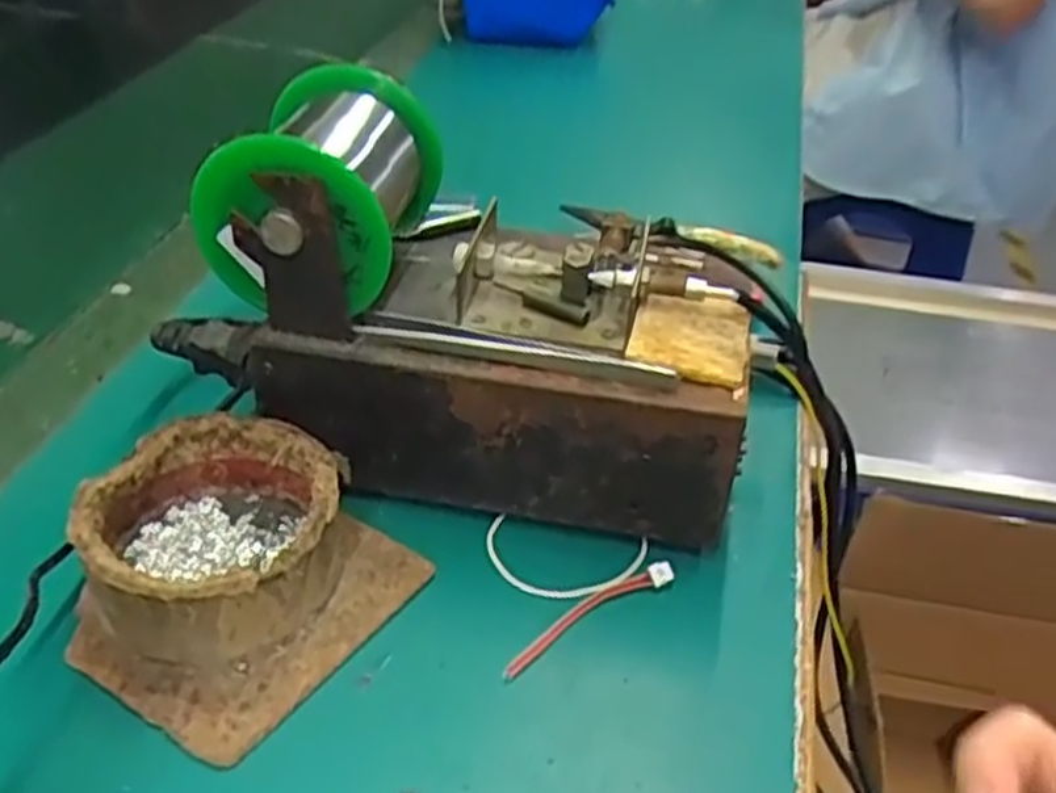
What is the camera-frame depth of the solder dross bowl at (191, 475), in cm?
33.9
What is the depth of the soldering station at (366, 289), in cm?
38.6
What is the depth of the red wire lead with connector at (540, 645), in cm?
34.5
